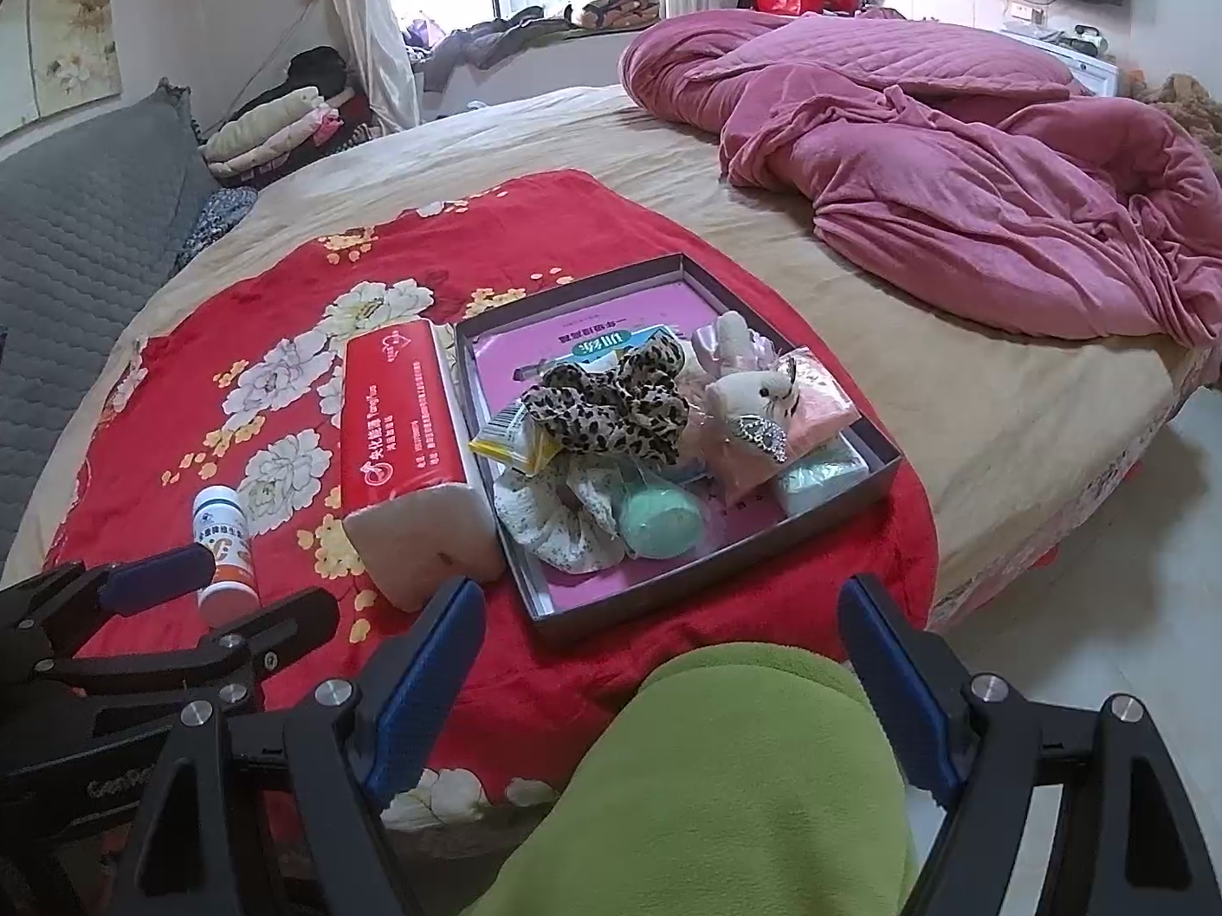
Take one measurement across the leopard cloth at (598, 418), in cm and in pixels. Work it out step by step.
True span: about 6.8 cm
Edge pixels: (551, 434), (679, 393)
Span in the image = sqrt((679 - 551)^2 + (434 - 393)^2) = 134 px
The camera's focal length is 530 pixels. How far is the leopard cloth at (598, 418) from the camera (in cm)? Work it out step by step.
Distance = focal length * true span / span in the image = 530 * 6.8 / 134 = 26.9 cm
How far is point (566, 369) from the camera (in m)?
0.290
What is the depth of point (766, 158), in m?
0.623
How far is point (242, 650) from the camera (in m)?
0.094
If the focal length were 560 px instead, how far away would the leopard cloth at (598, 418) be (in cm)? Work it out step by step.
Distance = focal length * true span / span in the image = 560 * 6.8 / 134 = 28.4 cm
